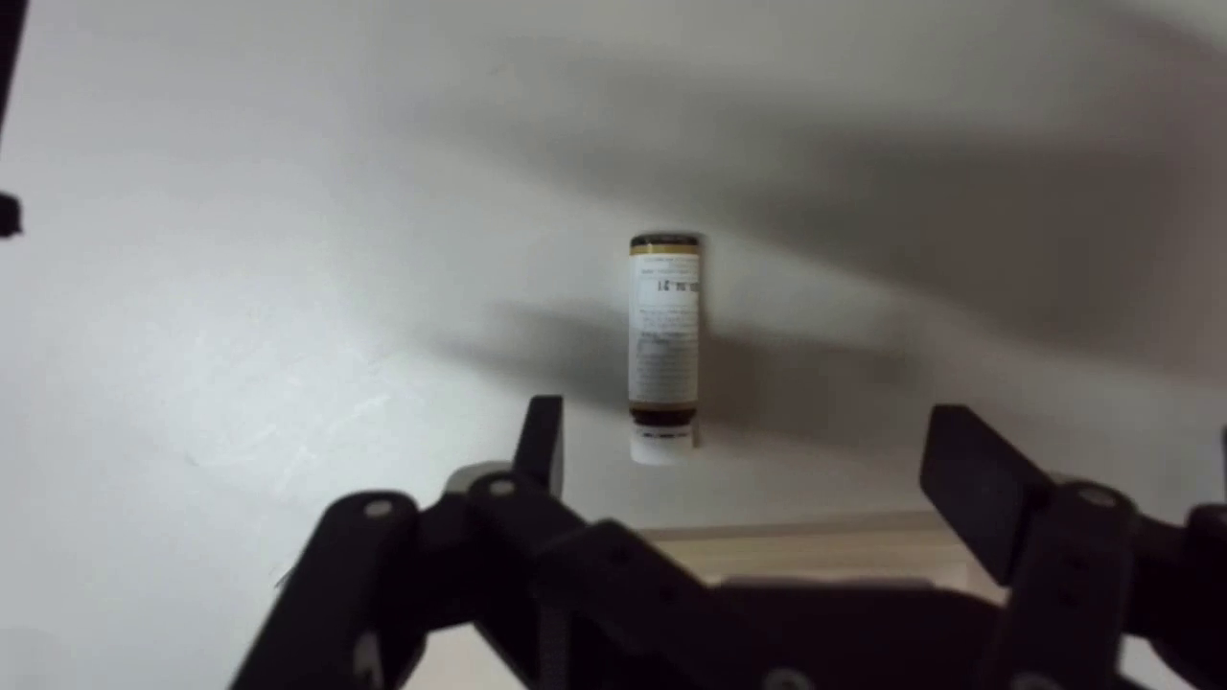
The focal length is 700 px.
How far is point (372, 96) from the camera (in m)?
0.236
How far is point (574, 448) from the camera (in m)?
0.255
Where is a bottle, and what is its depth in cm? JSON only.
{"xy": [662, 377], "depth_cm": 25.1}
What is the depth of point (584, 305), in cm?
25.1
